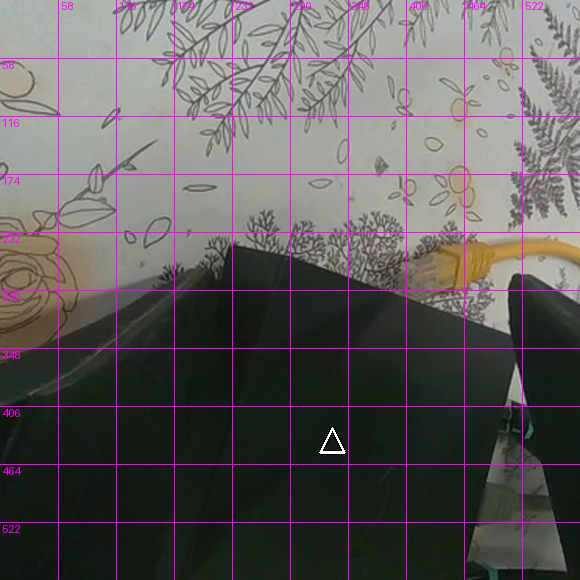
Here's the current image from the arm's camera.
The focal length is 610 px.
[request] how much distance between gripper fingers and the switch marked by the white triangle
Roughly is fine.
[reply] approximately 0.04 m
